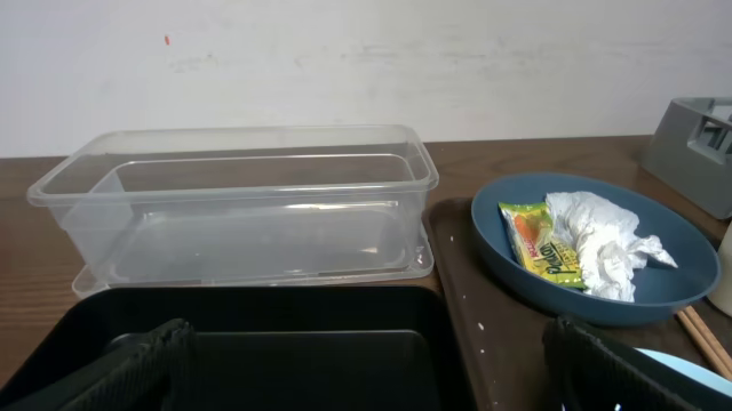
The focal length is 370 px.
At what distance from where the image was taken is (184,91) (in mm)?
544

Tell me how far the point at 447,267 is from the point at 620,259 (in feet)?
0.491

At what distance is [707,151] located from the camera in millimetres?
457

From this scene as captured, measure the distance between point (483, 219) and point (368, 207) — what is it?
0.138 meters

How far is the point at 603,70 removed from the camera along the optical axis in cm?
59.7

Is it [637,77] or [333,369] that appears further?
[637,77]

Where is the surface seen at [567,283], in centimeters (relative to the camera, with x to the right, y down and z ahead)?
(16.7, 6.5, 30.9)

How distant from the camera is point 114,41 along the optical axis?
1.647ft

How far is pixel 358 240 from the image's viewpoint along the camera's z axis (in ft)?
1.143

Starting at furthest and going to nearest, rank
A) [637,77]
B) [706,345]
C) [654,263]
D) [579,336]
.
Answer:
[637,77] → [654,263] → [706,345] → [579,336]

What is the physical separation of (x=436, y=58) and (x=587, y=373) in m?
0.553

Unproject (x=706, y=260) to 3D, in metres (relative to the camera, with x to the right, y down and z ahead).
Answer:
(0.281, 0.046, 0.305)

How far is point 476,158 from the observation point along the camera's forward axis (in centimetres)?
57.7

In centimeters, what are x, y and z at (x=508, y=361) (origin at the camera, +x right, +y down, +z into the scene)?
(10.4, 11.6, 27.5)

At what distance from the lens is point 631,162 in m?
0.571

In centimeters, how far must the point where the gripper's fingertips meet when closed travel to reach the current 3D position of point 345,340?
20.8

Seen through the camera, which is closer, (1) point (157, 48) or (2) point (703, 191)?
(2) point (703, 191)

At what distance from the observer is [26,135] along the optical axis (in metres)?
0.549

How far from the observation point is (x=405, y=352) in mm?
282

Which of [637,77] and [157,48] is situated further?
[637,77]

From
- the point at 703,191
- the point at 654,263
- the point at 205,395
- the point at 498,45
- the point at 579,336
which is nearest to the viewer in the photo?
the point at 579,336

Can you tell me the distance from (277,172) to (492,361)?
0.287 metres

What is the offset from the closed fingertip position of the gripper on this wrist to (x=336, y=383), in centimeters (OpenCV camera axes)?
(-2.1, 9.1, 16.4)

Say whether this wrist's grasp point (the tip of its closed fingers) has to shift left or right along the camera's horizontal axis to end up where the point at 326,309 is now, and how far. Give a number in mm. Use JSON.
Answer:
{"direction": "left", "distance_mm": 32}

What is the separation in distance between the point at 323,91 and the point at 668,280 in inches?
18.76

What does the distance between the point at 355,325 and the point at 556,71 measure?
52.8 centimetres

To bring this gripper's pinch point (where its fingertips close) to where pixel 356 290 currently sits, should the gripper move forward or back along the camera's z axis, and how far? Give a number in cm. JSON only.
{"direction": "forward", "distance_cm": 19.3}
